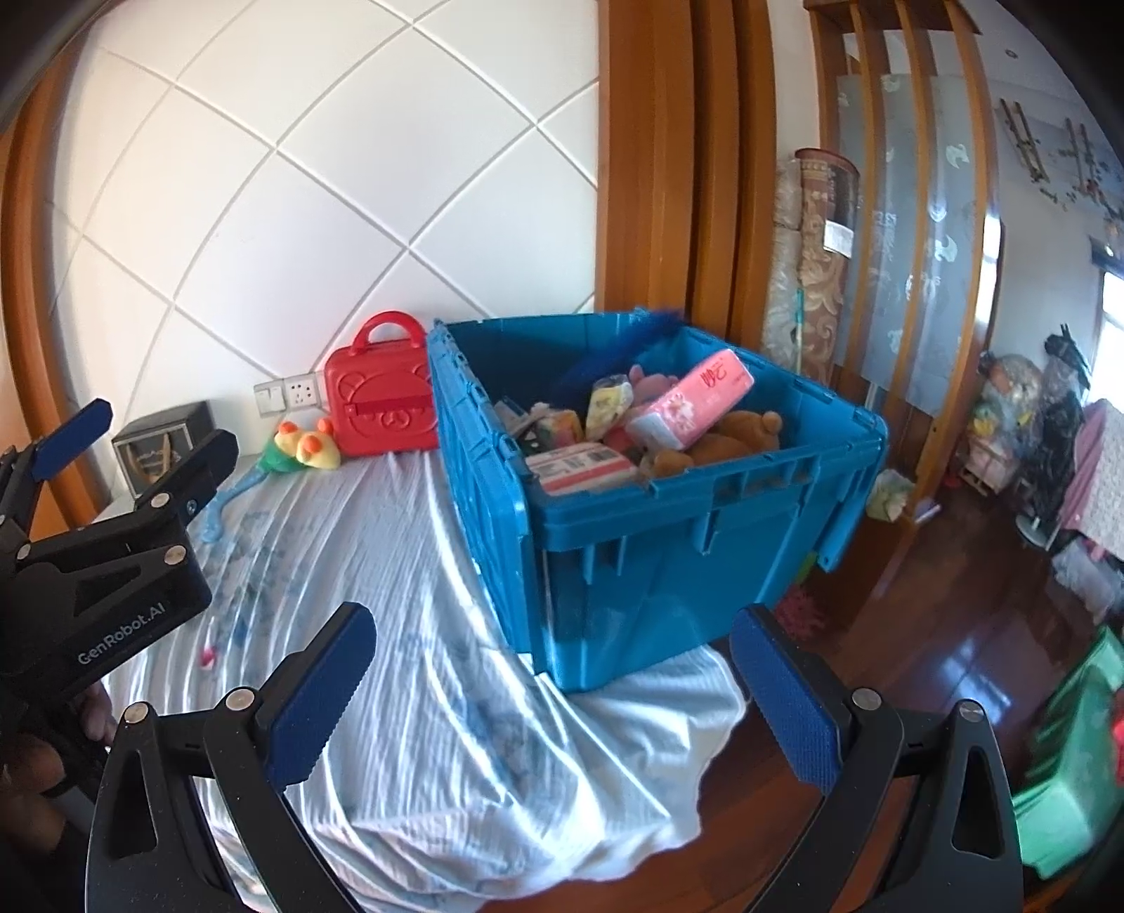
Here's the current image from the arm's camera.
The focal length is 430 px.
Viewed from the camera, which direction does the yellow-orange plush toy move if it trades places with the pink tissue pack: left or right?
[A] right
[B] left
[A]
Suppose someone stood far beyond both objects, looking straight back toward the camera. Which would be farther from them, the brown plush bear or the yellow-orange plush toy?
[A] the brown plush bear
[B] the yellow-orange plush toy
[A]
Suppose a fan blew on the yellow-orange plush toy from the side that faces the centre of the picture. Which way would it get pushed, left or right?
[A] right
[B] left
[B]
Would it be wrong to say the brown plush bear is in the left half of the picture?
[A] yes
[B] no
[A]
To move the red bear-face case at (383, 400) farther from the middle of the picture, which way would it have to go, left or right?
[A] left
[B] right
[A]
